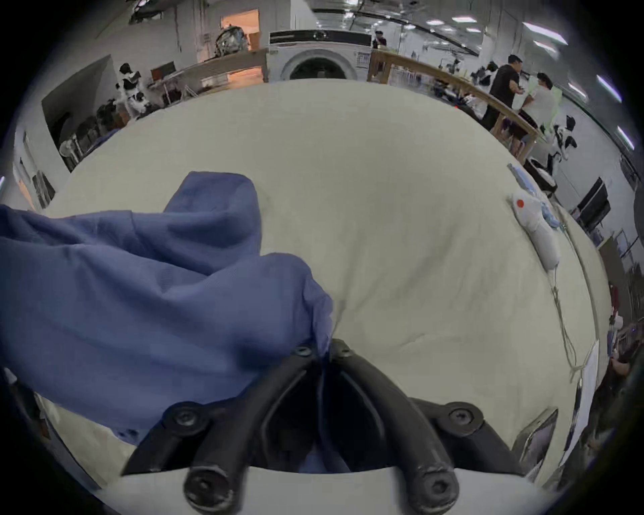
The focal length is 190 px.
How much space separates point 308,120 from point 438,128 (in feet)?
0.930

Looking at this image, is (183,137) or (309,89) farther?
(309,89)

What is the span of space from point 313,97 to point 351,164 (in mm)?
285

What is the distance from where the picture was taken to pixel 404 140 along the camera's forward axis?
24.2 centimetres

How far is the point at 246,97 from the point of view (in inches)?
14.31

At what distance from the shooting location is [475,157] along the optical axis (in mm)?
262

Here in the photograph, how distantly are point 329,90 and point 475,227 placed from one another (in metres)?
0.467

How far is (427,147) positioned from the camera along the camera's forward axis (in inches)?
9.52

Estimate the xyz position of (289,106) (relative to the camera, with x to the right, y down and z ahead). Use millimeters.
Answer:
(-64, -298, 297)

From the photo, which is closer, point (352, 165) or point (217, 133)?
point (352, 165)

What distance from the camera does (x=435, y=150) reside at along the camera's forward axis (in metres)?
0.242

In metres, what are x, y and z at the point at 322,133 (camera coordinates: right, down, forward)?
(0.001, -0.174, 0.232)

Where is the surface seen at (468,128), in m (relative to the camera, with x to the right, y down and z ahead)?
(0.428, -0.378, 0.361)

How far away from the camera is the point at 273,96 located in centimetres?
34.6

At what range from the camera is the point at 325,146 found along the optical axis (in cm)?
21.8

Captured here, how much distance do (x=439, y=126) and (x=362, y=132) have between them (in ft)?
0.791

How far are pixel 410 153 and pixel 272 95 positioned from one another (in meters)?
0.382

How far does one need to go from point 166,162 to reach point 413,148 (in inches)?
15.38

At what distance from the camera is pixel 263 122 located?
0.255 m

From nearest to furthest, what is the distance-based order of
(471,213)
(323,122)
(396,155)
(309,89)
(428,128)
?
(471,213) → (396,155) → (323,122) → (428,128) → (309,89)

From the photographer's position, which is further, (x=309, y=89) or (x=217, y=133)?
(x=309, y=89)

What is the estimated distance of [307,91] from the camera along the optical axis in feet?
1.193

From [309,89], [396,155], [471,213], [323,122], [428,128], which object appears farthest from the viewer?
[309,89]
